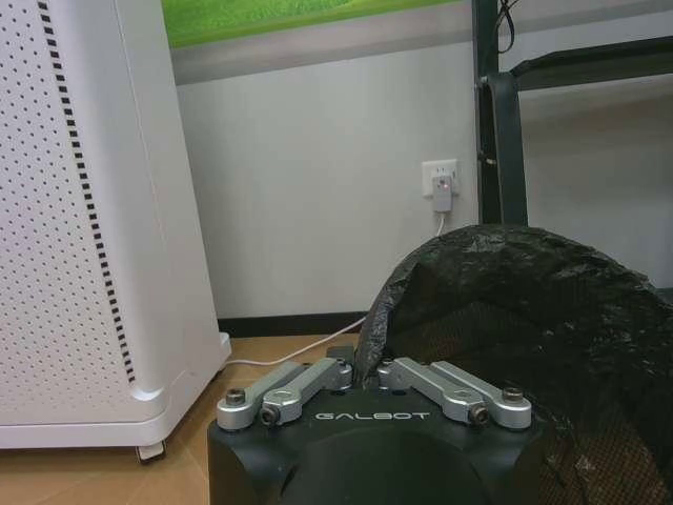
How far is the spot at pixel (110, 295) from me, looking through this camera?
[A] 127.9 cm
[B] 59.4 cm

B

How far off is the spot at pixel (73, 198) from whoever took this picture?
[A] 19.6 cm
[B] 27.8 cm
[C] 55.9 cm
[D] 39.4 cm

C

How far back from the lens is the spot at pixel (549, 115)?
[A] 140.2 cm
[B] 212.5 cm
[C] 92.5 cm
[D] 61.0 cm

C

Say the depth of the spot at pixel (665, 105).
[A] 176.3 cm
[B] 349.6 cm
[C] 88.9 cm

C

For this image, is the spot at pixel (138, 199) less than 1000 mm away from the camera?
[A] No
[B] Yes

B

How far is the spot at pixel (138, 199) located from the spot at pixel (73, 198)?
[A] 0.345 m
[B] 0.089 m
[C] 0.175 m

B

